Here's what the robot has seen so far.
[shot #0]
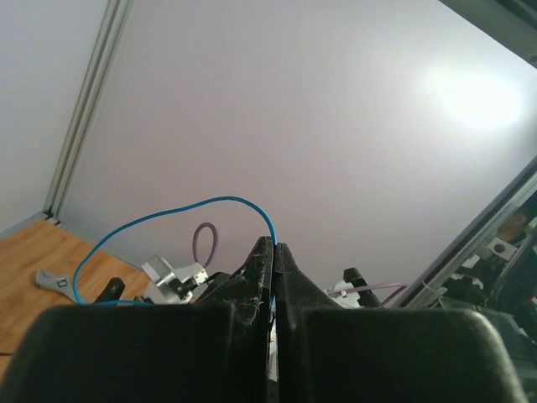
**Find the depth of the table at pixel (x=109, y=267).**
Roughly 86.8 centimeters

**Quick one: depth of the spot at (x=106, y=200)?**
Roughly 93.0 centimeters

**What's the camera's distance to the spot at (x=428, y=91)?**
Roughly 75.0 centimeters

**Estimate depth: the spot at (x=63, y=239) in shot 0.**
Roughly 86.6 centimeters

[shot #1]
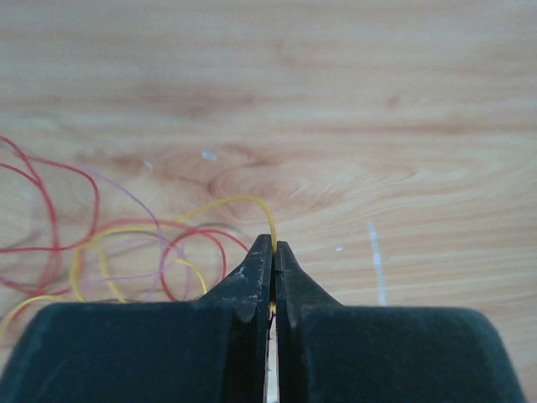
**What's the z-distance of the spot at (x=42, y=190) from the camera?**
Roughly 21.3 centimeters

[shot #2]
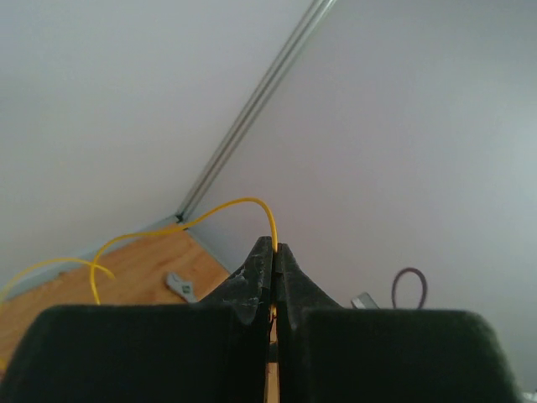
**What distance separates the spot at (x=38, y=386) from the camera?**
Roughly 3.0 centimeters

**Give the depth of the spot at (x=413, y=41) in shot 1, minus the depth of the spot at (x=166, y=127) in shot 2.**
-38.8 centimeters

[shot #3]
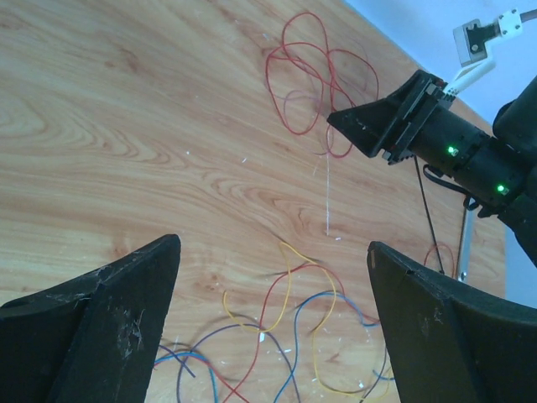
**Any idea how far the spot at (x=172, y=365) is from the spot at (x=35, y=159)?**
Roughly 21.0 centimeters

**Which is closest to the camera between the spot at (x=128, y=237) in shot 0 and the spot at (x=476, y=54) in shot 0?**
The spot at (x=476, y=54) in shot 0

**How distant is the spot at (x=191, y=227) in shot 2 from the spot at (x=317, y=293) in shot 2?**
Roughly 100.0 centimeters

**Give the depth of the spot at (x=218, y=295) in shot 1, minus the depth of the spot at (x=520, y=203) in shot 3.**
-21.9 centimeters

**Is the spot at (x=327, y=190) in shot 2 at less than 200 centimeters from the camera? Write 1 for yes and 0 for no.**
1

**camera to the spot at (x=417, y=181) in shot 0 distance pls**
Roughly 83.0 centimeters

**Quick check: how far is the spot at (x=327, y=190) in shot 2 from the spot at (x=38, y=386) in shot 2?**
Roughly 84.3 centimeters

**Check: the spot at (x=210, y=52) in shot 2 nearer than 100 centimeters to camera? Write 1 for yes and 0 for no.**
1

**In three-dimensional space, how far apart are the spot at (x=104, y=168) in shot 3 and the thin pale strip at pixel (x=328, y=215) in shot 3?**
Roughly 26.5 centimeters

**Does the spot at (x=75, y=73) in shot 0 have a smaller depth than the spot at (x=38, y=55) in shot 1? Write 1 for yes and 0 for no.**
0

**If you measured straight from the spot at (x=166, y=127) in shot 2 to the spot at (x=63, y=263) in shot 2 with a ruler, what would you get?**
Roughly 34.9 centimeters

